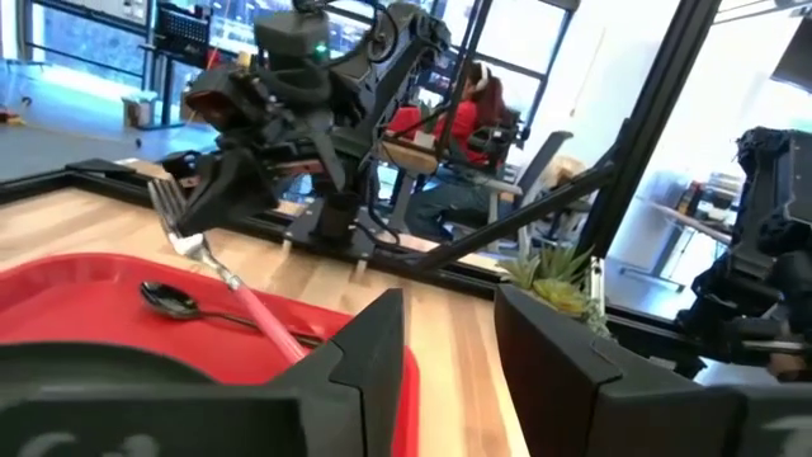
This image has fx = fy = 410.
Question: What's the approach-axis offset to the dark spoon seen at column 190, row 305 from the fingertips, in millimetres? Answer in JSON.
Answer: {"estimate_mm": 239}

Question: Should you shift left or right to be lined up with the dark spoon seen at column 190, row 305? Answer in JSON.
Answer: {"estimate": "left"}

